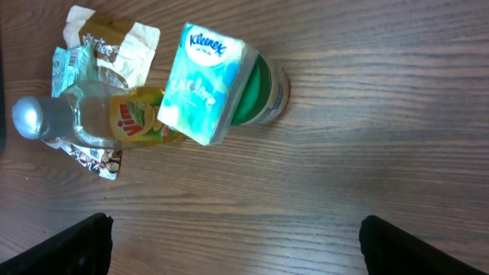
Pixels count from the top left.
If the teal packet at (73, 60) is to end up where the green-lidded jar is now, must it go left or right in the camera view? Right
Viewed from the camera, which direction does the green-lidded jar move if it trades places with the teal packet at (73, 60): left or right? Left
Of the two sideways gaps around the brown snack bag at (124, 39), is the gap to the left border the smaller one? Yes
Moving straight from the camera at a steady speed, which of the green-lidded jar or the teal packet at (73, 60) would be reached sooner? The green-lidded jar
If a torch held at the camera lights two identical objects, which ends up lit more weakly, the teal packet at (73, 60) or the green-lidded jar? The teal packet
